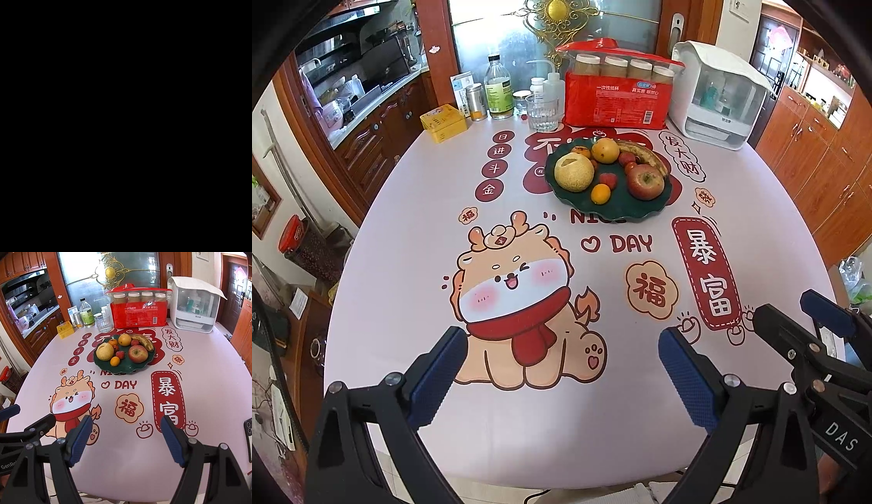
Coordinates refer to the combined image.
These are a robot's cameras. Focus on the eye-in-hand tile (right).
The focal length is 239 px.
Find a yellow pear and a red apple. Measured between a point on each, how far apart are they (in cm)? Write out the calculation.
Yellow pear: pixel (574, 177), depth ≈ 36.7 cm
Red apple: pixel (646, 181), depth ≈ 36.8 cm
Gap in the image plane ≈ 12.3 cm
Depth gap = 36.8 − 36.7 = 0.1 cm
Total distance = √(gap in the image plane² + depth gap²) = √(12.3² + 0.1²) = 12.3 cm
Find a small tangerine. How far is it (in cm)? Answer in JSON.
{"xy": [600, 194], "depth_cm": 37.6}
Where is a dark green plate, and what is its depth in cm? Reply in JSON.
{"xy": [640, 212], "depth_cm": 38.2}
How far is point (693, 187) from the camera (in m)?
0.438
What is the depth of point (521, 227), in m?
0.376
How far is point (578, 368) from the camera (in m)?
0.270
